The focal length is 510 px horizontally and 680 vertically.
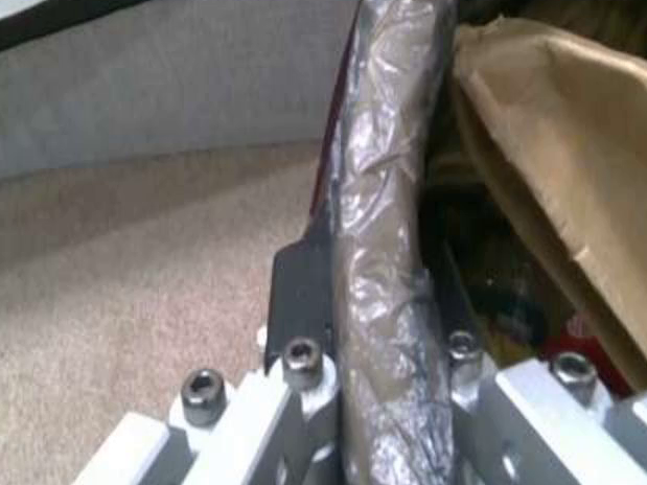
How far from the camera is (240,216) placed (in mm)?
541

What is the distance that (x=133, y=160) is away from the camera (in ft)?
1.86

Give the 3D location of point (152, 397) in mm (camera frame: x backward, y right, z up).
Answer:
(-485, -164, -111)

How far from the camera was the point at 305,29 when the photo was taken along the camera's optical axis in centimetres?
45.1

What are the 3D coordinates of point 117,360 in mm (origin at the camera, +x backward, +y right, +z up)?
(-498, -203, -87)

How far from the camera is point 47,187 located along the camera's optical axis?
56.6 cm

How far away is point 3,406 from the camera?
488mm

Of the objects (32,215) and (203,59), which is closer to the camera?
(203,59)

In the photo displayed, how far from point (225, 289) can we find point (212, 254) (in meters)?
0.03

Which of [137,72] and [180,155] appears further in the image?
[180,155]

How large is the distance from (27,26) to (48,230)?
198mm

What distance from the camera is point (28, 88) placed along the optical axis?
47.0 centimetres

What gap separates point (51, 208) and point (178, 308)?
18.2 cm

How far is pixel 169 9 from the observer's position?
423mm

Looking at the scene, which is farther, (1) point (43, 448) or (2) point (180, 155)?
(2) point (180, 155)

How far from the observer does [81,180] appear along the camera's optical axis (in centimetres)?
56.6

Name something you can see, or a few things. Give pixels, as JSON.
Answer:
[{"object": "trash bin", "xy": [393, 148]}]

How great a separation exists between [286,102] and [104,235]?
226 mm
